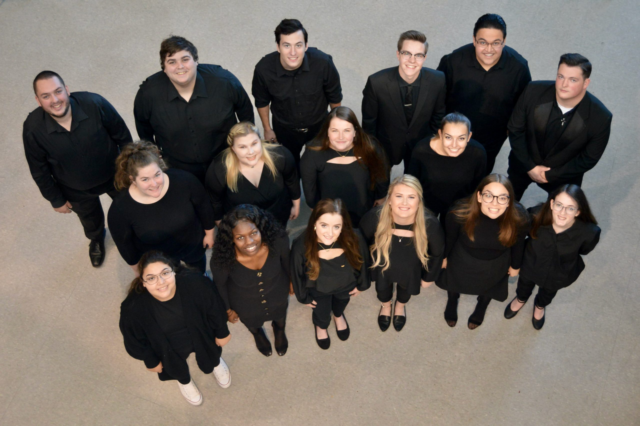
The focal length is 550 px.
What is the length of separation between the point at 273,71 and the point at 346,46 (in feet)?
6.18

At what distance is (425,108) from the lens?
12.2 ft

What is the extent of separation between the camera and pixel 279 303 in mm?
3455

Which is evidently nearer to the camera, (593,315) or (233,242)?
(233,242)

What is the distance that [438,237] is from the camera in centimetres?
327

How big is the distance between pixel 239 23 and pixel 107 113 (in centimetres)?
246

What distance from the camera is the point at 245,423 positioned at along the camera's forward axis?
354cm

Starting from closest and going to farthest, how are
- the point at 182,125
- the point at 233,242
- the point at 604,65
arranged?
1. the point at 233,242
2. the point at 182,125
3. the point at 604,65

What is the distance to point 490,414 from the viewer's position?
3.49m

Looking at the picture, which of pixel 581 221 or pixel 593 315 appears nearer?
pixel 581 221

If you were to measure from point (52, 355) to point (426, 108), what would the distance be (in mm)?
3098

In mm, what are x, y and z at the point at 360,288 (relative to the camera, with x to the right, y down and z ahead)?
(260, 480, 3477)

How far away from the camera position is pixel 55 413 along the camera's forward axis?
3570mm

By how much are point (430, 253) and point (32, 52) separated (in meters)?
4.48

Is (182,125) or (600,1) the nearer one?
(182,125)

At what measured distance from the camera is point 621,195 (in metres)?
4.35

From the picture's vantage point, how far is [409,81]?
11.9 feet

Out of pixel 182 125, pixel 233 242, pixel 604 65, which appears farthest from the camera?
pixel 604 65

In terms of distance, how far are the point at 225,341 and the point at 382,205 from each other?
1.28 meters

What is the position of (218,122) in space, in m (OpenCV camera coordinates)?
(-0.67, -0.60, 3.62)

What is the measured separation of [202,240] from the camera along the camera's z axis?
3607 millimetres

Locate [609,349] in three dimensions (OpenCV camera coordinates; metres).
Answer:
(1.94, 0.92, 3.67)

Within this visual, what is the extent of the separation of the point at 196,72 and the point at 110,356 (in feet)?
6.70
